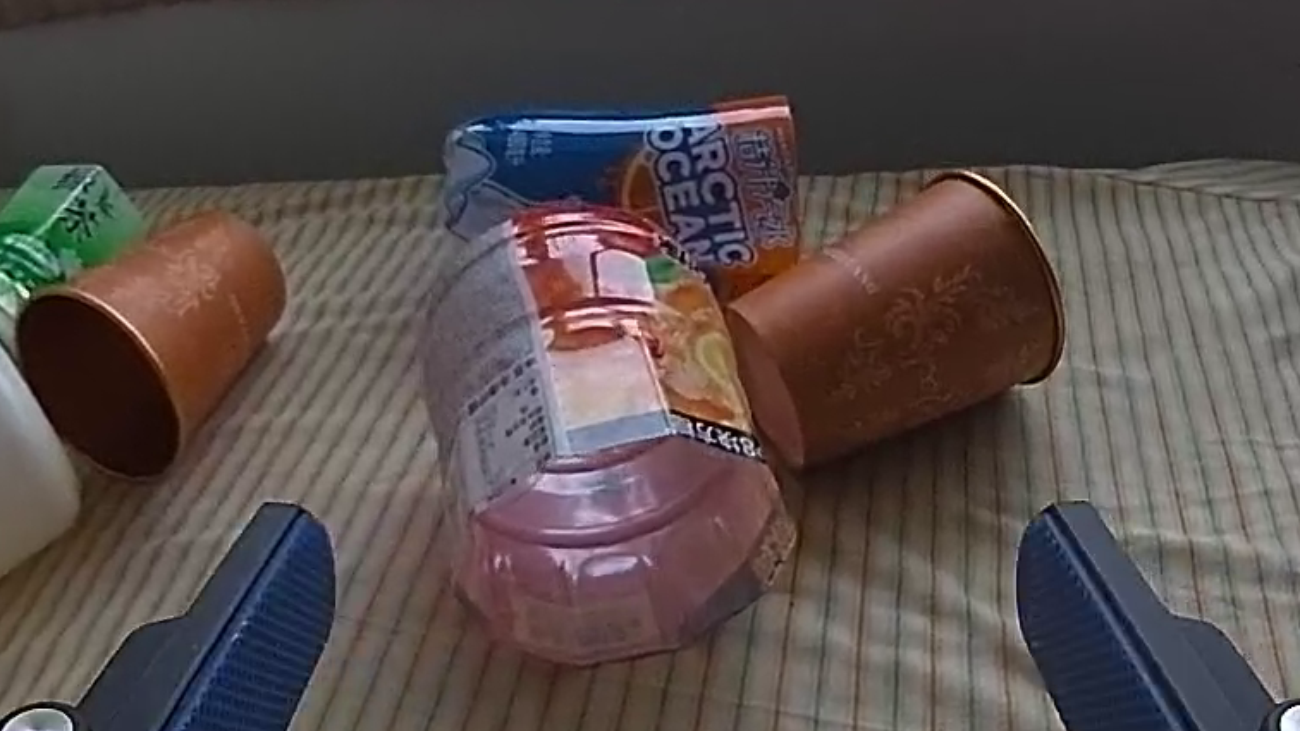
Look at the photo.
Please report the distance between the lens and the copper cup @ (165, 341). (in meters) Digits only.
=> 0.289
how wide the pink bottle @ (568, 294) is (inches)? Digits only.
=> 2.7
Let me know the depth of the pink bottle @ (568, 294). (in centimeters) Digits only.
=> 24.7
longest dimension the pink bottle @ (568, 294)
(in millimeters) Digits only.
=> 114
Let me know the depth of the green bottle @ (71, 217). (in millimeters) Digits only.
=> 364
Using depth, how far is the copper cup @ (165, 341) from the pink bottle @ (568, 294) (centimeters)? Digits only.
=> 13.5
